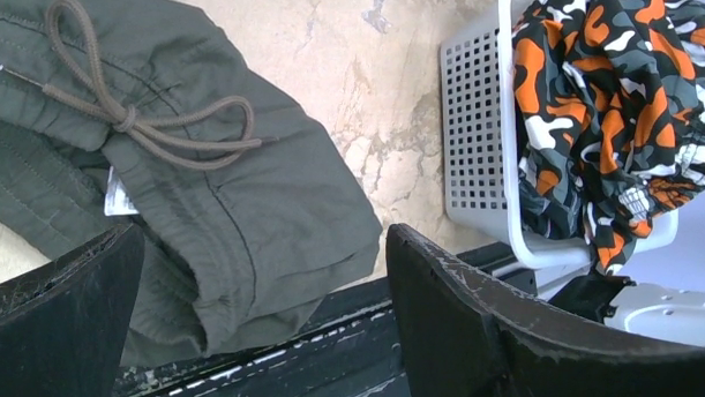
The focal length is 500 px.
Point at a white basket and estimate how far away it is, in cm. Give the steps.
Pixel: (477, 52)
Edges: (488, 11), (523, 264)
Size in pixels = √((523 − 488)² + (264 − 11)²) = 255 px
True size ≈ 22.8 cm
Distance from the camera = focal length × true size / size in pixels = 500 × 22.8 / 255 = 44.7 cm
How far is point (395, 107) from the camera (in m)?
0.490
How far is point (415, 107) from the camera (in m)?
0.506
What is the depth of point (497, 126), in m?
0.436
